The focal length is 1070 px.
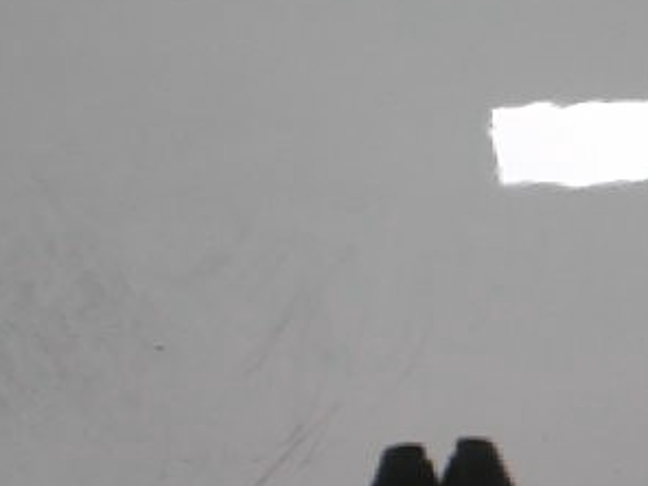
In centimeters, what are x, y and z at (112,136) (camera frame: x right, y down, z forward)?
(-7.1, -3.6, 37.3)

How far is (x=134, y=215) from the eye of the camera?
0.358 metres

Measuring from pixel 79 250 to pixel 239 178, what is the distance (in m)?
0.058

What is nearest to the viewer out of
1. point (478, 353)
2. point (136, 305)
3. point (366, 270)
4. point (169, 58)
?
point (478, 353)

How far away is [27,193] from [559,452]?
20.1 cm

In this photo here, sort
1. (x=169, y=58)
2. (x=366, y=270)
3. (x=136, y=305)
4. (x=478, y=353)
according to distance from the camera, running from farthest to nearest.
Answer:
(x=169, y=58) > (x=136, y=305) > (x=366, y=270) > (x=478, y=353)

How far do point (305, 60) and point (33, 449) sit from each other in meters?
0.148

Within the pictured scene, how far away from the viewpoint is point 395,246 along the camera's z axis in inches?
12.67

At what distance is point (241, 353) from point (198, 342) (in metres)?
0.015

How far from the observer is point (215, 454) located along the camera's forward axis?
316 mm

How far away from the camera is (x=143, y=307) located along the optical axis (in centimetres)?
34.4

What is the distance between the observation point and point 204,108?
0.365 meters

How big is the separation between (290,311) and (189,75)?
97 mm

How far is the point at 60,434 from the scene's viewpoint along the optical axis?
33.6cm

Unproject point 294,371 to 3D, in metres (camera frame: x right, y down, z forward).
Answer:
(-0.008, 0.038, 0.318)

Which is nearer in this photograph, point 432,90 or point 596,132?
point 596,132

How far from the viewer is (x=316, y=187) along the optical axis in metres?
0.339

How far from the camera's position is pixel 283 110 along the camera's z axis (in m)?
0.354

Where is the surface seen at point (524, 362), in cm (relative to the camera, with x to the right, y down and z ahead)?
(5.6, 3.3, 29.4)

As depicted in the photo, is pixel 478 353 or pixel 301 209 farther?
pixel 301 209

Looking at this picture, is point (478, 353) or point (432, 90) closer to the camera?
point (478, 353)

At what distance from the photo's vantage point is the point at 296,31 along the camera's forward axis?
14.32 inches

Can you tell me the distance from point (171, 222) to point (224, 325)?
4.2 centimetres
